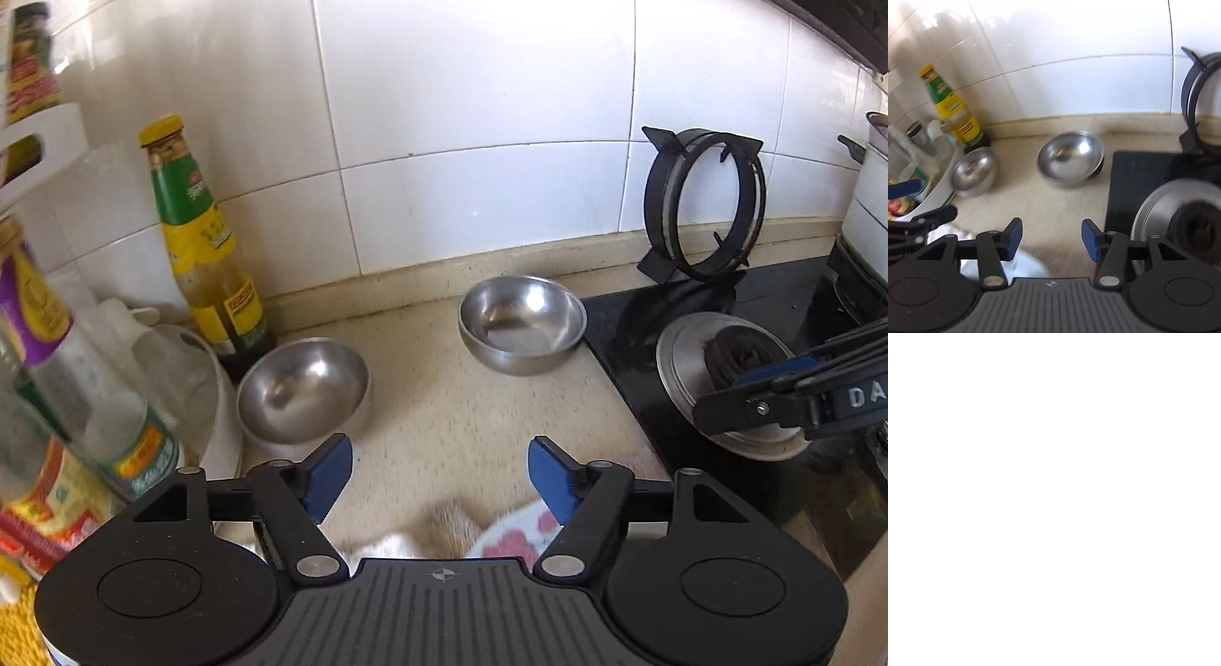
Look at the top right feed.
* **the spot at [1118, 153] distance from viewpoint (cm):** 35.8
* **the yellow-capped sauce bottle located at [952, 107] vs the burner located at [1192, 226] nearer:** burner
* **range to the spot at [1018, 231] (cm):** 11.0
* **farther item, the blurred white plate located at [1029, 265] vs the spot at [1015, 238]:** blurred white plate located at [1029, 265]
* **farther from viewpoint the spot at [967, 28] vs the spot at [957, 289]:** spot at [967, 28]
* **distance the blurred white plate located at [1029, 265] to the burner located at [1192, 226] (cm):** 23.4
